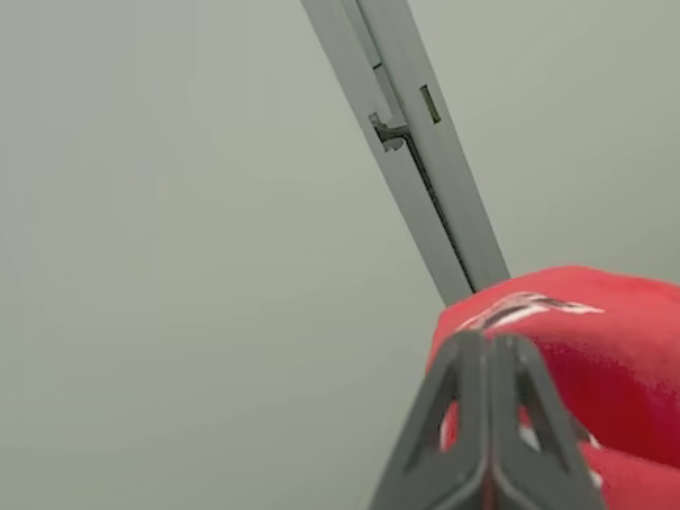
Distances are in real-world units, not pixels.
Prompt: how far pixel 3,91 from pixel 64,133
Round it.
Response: About 4 centimetres

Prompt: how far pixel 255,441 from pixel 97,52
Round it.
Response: About 35 centimetres

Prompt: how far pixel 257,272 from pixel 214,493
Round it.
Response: About 21 centimetres

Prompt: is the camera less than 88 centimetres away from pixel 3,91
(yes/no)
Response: Yes

